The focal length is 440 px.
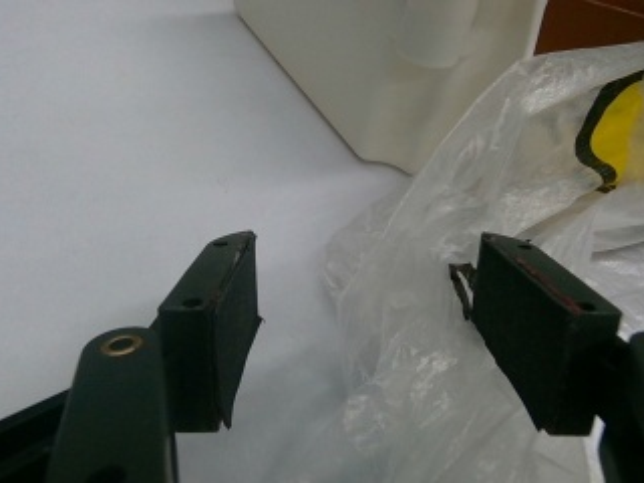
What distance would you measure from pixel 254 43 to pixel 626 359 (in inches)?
8.66

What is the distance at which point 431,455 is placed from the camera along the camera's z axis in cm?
9.3

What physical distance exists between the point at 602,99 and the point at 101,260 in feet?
0.538

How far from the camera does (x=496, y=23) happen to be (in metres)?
0.120

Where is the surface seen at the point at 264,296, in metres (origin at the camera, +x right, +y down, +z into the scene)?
(-0.017, 0.017, 0.131)

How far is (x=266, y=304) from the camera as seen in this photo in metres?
0.130

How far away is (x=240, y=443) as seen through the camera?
10.4cm

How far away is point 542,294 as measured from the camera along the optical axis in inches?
2.91

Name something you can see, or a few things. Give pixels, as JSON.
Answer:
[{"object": "bag", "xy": [520, 151]}]

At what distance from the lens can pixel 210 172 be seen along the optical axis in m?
0.162

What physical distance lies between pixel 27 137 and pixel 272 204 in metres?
0.094

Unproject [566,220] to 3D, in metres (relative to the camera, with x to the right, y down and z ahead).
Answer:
(0.081, -0.007, 0.144)

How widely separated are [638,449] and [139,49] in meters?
0.233

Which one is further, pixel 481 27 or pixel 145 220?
pixel 145 220

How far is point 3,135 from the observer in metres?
0.158

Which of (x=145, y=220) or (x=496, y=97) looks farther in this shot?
(x=145, y=220)

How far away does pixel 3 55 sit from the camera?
19.0 cm
